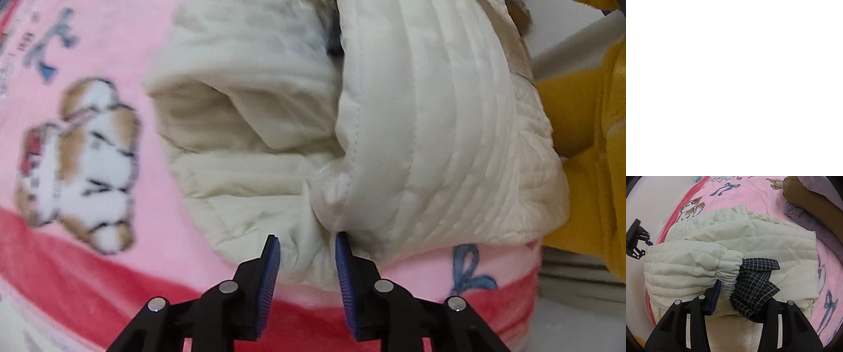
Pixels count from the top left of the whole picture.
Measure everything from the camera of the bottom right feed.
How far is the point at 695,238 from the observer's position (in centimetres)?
15.1

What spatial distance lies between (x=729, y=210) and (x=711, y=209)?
174 mm

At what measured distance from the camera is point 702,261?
0.106 m

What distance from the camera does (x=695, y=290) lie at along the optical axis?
0.110 m

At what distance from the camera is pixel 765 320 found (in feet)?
0.164

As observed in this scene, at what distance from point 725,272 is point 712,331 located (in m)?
0.159

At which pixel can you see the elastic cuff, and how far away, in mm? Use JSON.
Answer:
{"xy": [729, 268], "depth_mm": 105}

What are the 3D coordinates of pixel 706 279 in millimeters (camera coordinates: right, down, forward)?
(-39, 24, 110)

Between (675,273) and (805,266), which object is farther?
(805,266)

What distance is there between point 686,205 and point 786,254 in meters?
0.549

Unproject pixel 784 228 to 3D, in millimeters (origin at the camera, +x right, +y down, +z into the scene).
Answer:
(99, -67, 133)

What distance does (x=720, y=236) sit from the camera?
0.145 metres

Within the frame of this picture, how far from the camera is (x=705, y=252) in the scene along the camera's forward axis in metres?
0.110

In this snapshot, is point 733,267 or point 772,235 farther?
point 772,235

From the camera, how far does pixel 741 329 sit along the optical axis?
0.415ft

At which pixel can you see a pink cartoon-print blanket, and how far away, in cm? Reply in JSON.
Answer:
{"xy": [761, 197], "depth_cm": 26.0}

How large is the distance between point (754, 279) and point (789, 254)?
0.325ft

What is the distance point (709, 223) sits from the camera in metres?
0.173

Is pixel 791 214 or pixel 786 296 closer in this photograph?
pixel 786 296
